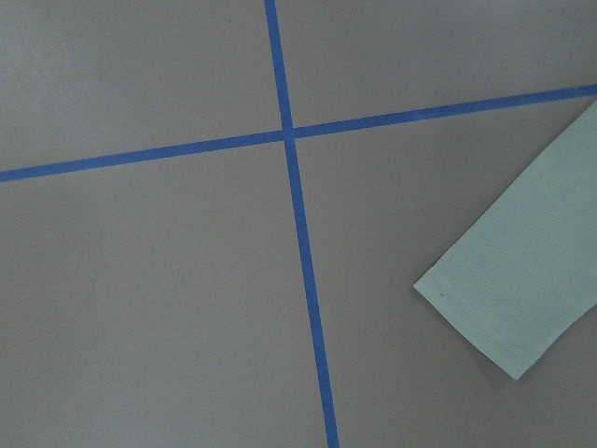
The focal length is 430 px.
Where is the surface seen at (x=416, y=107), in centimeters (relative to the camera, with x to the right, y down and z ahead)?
(10.8, -10.9, 40.0)

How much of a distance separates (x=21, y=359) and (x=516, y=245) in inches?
18.22

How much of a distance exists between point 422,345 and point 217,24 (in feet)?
1.150

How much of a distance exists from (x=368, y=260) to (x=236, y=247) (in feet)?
0.399

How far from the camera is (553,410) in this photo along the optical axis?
0.386 m

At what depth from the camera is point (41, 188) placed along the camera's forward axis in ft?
1.319

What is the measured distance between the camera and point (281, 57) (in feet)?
1.325

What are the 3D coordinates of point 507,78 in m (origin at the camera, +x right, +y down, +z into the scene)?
(0.193, -0.136, 0.400)

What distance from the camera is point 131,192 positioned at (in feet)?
1.314

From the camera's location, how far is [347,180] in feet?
1.308

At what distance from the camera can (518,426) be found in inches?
15.21

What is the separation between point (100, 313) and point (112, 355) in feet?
0.131

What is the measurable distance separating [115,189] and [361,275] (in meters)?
0.240

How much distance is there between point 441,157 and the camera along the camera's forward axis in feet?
1.307

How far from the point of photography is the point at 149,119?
403mm

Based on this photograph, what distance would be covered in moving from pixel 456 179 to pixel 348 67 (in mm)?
144

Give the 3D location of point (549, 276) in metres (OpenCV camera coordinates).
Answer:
(0.226, 0.045, 0.390)

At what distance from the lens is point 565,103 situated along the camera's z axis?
15.68 inches
